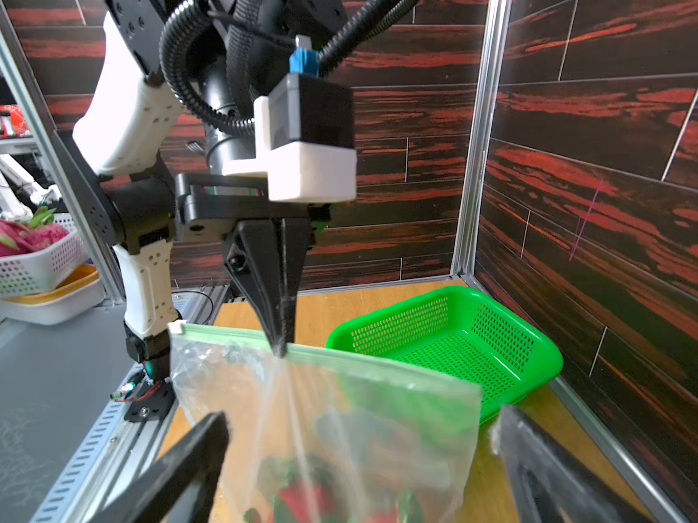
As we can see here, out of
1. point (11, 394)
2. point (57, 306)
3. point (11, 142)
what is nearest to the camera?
point (11, 394)

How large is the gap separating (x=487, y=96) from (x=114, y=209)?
792 mm

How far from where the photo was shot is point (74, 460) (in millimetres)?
488

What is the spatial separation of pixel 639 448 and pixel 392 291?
1.793 ft

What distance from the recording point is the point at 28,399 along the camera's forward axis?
589 mm

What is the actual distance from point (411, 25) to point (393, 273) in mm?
613

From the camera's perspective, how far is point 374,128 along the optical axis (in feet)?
2.480

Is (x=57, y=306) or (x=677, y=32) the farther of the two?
(x=57, y=306)

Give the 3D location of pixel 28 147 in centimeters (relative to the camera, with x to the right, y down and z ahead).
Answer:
(-94.5, -31.5, 88.4)

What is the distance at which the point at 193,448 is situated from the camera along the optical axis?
0.080 m

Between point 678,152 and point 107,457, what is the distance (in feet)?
2.981

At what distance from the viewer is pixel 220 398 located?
0.209 m

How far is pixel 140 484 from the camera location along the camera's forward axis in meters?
0.067

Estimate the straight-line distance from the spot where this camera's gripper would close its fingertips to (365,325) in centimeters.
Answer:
51.4

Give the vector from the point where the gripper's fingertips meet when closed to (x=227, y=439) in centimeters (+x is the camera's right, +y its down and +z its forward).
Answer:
(-4.4, 0.6, 0.4)

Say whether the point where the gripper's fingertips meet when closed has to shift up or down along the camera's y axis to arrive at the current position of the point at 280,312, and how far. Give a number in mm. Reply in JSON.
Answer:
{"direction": "up", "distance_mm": 20}

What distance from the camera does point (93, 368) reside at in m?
0.649

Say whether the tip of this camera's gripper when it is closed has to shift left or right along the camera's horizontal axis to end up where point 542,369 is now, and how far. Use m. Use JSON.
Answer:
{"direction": "right", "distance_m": 0.316}

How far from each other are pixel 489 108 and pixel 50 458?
109.1cm

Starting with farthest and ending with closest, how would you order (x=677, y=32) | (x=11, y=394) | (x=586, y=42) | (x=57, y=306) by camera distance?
1. (x=57, y=306)
2. (x=11, y=394)
3. (x=586, y=42)
4. (x=677, y=32)

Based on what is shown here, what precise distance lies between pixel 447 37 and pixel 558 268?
55.1cm

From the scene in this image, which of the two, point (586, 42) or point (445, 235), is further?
point (445, 235)

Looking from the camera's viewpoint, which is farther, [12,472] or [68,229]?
[68,229]

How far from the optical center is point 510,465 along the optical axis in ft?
0.307

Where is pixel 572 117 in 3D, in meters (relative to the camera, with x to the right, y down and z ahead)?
(0.382, -0.231, 0.490)

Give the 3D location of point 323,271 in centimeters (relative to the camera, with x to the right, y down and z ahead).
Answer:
(-7.6, 2.8, 92.0)

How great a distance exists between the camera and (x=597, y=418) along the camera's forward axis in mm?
501
